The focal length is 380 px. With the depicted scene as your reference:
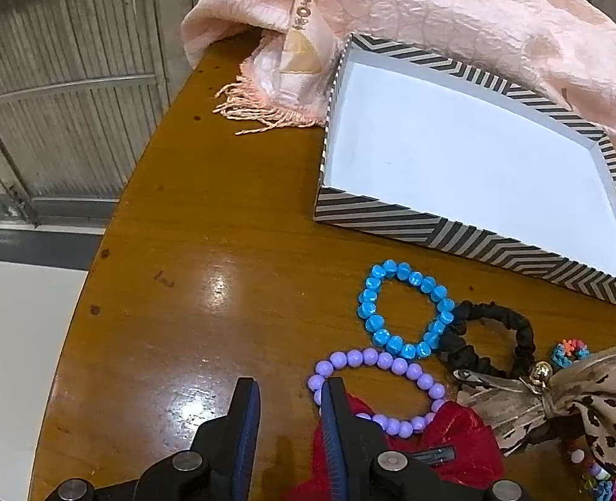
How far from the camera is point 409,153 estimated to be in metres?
0.303

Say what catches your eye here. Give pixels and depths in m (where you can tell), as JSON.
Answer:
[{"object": "black scrunchie", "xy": [501, 338], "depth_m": 0.225}, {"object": "tabletop", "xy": [182, 224], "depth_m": 0.246}, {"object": "purple bracelet", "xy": [381, 390]}, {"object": "red bow", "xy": [452, 442], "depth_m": 0.159}, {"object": "blue bracelet", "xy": [406, 316]}]

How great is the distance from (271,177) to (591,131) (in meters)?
0.390

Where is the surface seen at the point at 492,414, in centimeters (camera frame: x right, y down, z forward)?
(10.0, 8.4, 16.9)

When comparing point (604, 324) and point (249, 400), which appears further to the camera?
point (604, 324)

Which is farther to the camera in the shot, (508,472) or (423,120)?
(423,120)

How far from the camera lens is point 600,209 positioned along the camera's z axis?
1.032 ft

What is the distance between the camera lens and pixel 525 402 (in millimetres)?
163

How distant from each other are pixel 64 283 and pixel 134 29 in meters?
0.843

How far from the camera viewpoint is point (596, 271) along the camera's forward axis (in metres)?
0.223

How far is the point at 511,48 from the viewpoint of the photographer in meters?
0.313

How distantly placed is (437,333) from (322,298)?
0.073 meters

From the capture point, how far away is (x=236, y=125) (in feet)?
1.011

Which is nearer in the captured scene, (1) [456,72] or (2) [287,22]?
(2) [287,22]

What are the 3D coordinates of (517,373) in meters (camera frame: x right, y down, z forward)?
(0.133, 0.073, 0.202)

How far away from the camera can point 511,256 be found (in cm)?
23.7

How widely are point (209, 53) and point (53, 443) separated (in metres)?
0.407

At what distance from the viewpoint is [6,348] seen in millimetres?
912
